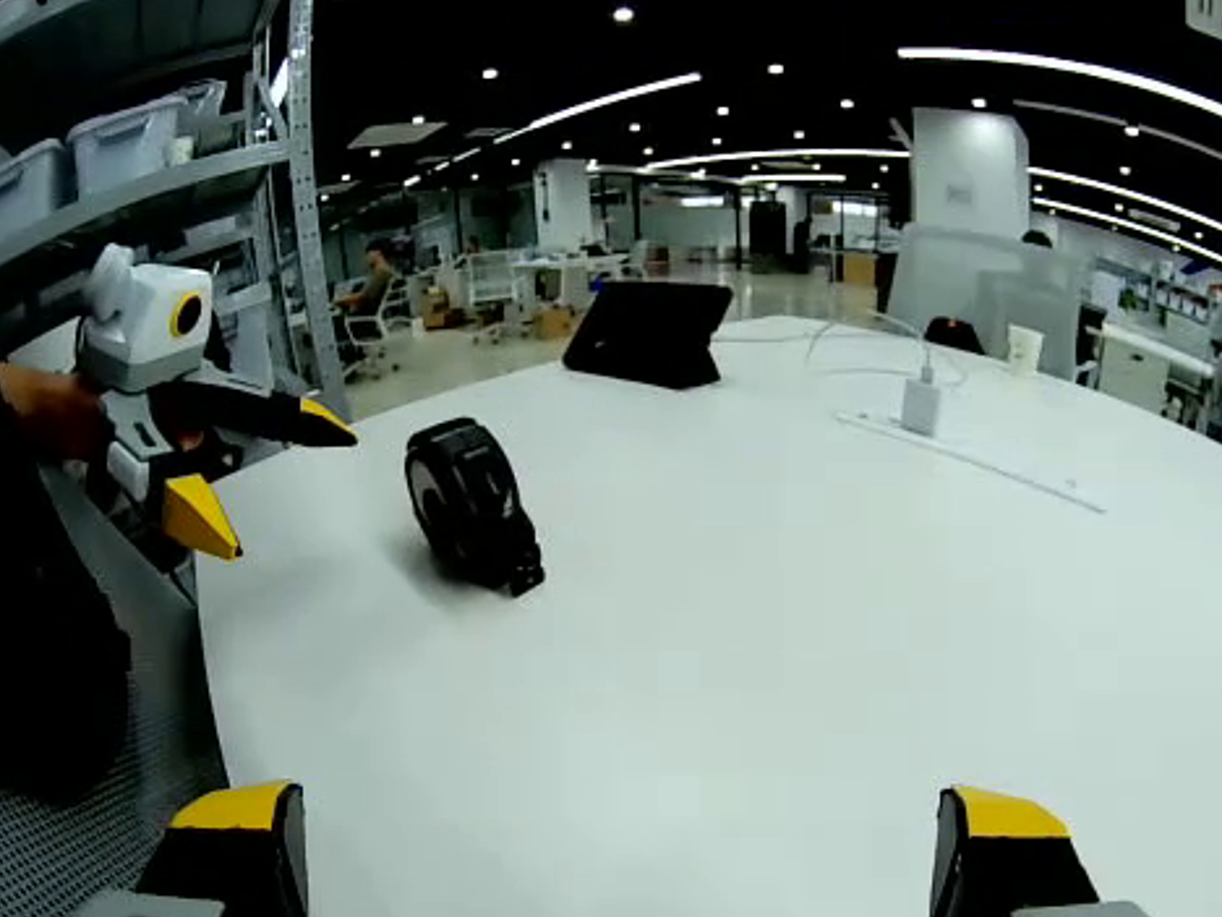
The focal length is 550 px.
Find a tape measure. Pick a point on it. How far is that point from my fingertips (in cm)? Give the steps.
Where the fingertips would meet: pixel (639, 773), depth: about 12.5 cm
Tape measure: pixel (471, 500), depth: about 29.1 cm
Forward = object depth - fingertip depth = 29.1 - 12.5 = 16.6 cm
Right of the fingertips: about -8.6 cm
Down from the fingertips: about -7.3 cm
Total distance = sqrt(forward^2 + right^2 + down^2) = sqrt(16.6^2 + (-8.6)^2 + (-7.3)^2) = 20.1 cm
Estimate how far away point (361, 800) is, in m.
0.186
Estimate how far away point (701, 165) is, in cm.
483.8
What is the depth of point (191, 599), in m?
0.322
